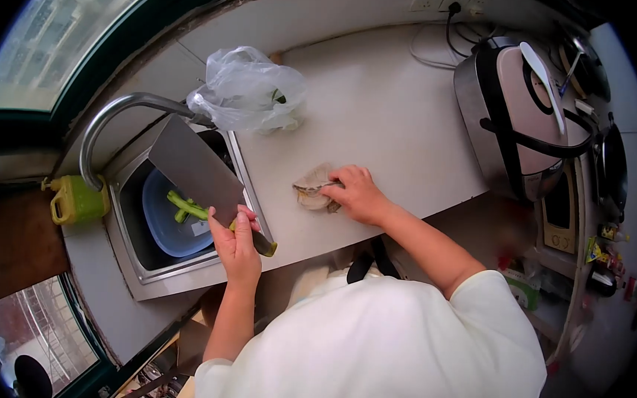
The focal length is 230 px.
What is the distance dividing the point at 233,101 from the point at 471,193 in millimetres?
564

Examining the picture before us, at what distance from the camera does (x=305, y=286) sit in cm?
46.5

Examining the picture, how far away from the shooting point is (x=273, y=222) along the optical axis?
50.8 cm

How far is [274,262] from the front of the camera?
51.9 cm

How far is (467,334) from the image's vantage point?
167 millimetres

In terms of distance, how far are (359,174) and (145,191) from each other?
0.695 m

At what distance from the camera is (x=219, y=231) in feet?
0.897

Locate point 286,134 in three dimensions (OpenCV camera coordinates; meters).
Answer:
(-0.071, -0.146, 0.502)

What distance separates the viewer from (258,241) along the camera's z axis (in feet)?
1.192

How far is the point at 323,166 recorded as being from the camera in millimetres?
473

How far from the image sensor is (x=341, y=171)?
0.444 metres

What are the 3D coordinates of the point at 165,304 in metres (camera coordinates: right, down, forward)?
(-0.617, 0.418, 0.695)

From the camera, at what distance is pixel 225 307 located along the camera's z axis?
0.296 meters

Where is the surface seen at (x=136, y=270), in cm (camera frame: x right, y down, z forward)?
(-59.4, 22.5, 54.4)
